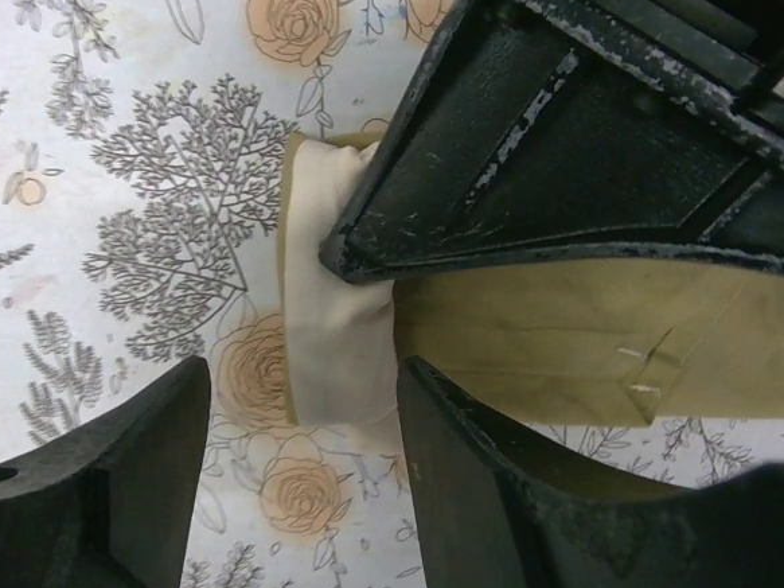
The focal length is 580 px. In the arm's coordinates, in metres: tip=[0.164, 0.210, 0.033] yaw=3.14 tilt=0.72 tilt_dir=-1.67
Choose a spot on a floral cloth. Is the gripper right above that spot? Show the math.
Floral cloth: at (100, 94)
Spot straight below the gripper: (298, 351)
Offset right in the image: about -0.055 m
Offset up in the image: about 0.073 m
Image right, in the arm's axes = (cos(yaw), sin(yaw)) = (cos(3.14), sin(3.14)) = (-1.000, 0.002)
Image up, in the arm's axes = (-sin(yaw), cos(yaw)) = (-0.002, -1.000)
Move = offset right * image right + offset up * image up = -0.055 * (-1.000, 0.002) + 0.073 * (-0.002, -1.000) = (0.055, -0.073) m
Target = tip + move = (0.164, 0.210) + (0.055, -0.073) = (0.219, 0.137) m
Length of the move = sqrt(0.055^2 + (-0.073)^2) = 0.091 m
Lined up (within 0.02 m)? 0.091 >= 0.02, so no
